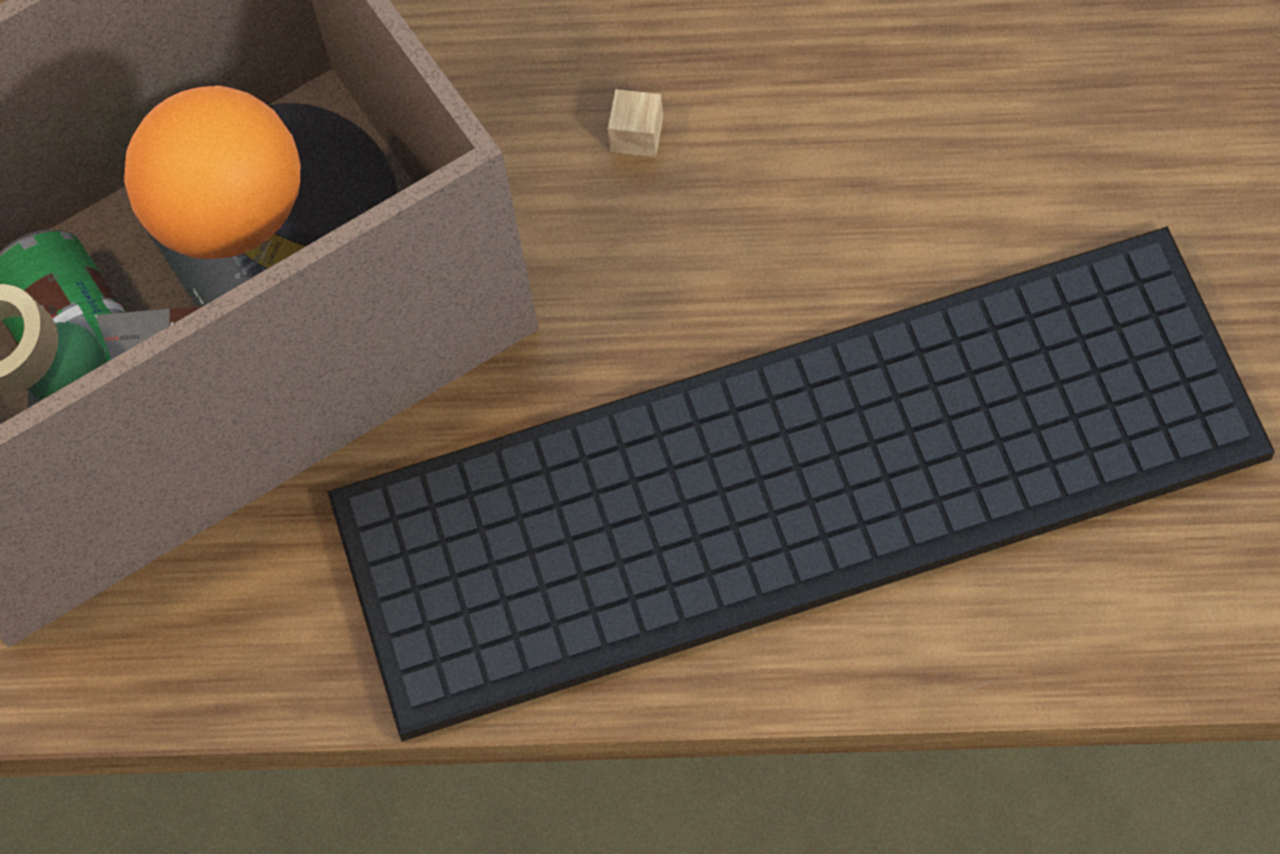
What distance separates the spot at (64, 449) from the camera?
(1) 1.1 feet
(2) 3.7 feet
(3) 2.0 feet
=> 2
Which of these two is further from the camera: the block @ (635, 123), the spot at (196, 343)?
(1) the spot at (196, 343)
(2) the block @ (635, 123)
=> 2
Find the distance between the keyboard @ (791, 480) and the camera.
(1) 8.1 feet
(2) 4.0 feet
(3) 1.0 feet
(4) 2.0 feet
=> 2
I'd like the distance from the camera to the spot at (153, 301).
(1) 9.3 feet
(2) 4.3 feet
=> 2
